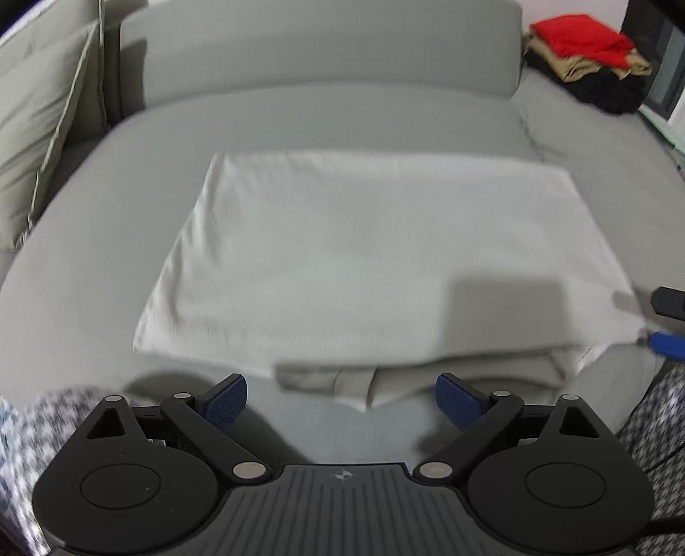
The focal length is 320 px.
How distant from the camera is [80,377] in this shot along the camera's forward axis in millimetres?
182

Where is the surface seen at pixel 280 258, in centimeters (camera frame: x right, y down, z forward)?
(-4.8, -3.3, 23.0)

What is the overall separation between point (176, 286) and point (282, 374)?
0.112 m

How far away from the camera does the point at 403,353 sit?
198mm

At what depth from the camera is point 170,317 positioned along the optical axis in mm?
210

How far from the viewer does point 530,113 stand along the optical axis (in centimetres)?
41.5

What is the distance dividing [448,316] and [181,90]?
0.641 meters

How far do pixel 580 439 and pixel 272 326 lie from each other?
184mm

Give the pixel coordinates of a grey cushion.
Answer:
(38,127)

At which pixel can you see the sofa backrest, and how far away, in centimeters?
(325, 43), 42.3 centimeters

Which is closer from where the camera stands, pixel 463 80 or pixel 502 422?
pixel 502 422

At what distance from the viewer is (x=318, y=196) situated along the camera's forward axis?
26.3 centimetres

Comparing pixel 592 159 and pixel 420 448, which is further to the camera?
pixel 592 159

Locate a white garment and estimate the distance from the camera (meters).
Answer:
(376, 257), 0.224 meters

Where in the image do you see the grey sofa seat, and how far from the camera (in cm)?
(86, 264), 23.7 cm

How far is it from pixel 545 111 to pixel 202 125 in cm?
53.9

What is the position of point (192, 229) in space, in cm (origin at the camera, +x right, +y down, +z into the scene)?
(-13.3, -6.4, 24.9)

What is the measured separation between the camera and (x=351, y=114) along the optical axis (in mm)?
351

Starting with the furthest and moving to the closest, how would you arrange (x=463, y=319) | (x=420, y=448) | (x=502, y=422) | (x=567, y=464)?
1. (x=463, y=319)
2. (x=420, y=448)
3. (x=502, y=422)
4. (x=567, y=464)

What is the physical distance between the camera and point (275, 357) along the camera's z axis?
0.198 meters

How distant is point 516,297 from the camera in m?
0.204
